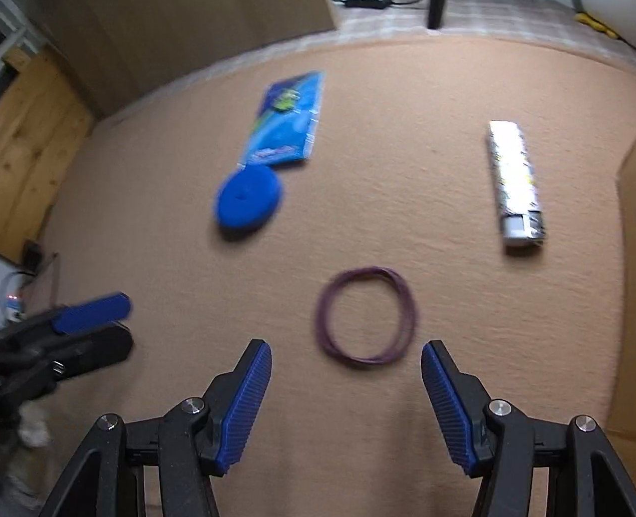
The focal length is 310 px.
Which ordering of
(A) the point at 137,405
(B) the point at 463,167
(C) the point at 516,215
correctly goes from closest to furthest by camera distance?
(C) the point at 516,215 < (B) the point at 463,167 < (A) the point at 137,405

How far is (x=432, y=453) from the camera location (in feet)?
0.38

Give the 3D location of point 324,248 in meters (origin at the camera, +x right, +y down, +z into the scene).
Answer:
(0.004, -0.006, 0.179)

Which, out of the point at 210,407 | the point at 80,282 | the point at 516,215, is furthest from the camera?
the point at 80,282

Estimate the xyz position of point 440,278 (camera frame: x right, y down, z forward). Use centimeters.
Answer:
(6.1, 1.0, 14.7)

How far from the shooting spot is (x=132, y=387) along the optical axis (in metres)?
0.20

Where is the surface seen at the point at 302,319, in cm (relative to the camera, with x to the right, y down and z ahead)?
(-0.9, 3.3, 16.8)

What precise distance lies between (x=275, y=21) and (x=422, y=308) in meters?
0.37

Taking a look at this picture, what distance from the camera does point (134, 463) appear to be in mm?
62

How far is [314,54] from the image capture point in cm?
27.3

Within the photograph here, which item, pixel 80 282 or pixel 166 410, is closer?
pixel 166 410

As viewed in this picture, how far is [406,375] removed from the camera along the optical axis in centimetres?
13.6

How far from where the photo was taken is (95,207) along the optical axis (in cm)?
35.0

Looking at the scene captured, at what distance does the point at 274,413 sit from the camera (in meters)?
0.15

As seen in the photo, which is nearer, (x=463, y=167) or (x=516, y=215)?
(x=516, y=215)

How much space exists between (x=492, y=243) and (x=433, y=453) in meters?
0.11

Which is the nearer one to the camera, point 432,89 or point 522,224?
point 522,224

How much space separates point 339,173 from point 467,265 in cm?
10.0

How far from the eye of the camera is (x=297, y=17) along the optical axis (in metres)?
0.29

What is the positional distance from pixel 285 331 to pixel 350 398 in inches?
2.05

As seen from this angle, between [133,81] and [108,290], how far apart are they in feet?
1.36

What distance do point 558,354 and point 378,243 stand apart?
0.11 m

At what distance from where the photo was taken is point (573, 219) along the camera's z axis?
126mm
